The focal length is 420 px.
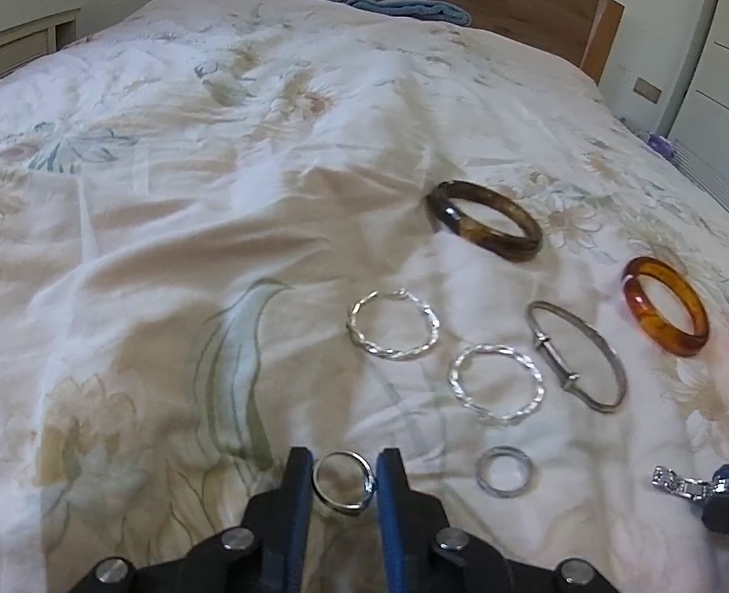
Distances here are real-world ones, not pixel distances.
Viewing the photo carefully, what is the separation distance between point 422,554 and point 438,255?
0.164 metres

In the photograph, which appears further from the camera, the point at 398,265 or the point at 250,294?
the point at 398,265

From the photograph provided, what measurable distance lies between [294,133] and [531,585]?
0.986 feet

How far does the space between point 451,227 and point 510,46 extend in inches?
49.30

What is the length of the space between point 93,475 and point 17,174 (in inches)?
7.98

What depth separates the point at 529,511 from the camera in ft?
0.391

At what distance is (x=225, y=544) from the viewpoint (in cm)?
6.9

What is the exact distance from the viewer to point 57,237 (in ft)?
0.492

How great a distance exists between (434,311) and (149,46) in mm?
742

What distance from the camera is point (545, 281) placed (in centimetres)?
22.4

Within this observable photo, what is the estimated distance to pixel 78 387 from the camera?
9.2cm

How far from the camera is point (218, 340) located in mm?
130

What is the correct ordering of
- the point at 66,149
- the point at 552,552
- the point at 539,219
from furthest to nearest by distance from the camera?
the point at 539,219 > the point at 66,149 > the point at 552,552

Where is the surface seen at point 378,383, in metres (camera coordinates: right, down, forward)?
(0.005, 0.032, 0.150)

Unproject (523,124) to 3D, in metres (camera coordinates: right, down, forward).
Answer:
(0.203, -0.226, 0.478)

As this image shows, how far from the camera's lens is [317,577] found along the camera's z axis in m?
0.095

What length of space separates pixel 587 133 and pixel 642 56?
150.5 cm

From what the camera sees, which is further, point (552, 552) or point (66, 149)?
point (66, 149)

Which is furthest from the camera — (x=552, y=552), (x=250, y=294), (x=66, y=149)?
(x=66, y=149)

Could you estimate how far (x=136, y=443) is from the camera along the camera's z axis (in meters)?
0.092

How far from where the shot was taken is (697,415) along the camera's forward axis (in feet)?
0.556

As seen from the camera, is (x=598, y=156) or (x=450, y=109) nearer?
(x=450, y=109)

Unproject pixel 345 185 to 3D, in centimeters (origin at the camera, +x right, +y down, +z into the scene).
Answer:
(-0.9, -5.6, 20.5)
